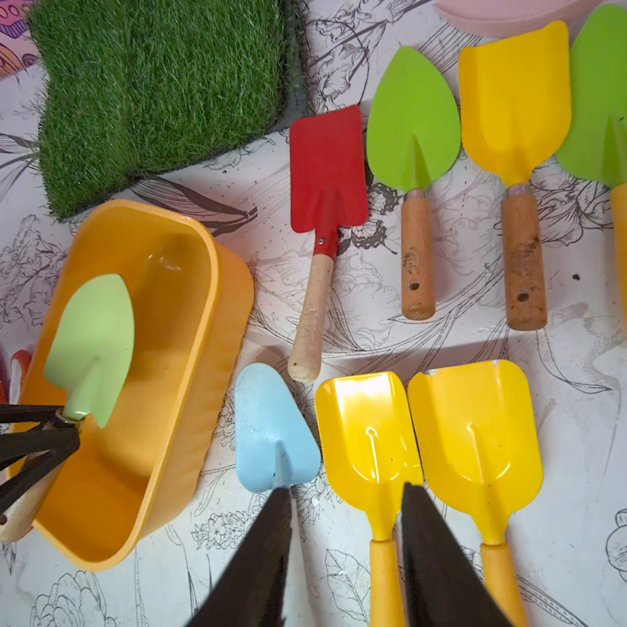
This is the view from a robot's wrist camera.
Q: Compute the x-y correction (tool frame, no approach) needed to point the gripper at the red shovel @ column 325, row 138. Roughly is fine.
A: left by 19 mm / up by 75 mm
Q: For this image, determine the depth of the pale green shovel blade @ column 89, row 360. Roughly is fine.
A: 225 mm
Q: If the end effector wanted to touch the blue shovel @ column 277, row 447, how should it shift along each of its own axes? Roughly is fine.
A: left by 56 mm / down by 127 mm / forward by 138 mm
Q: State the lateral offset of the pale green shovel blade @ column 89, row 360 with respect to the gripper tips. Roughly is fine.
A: left by 166 mm
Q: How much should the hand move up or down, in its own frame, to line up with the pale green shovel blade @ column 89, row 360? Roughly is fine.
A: down by 41 mm
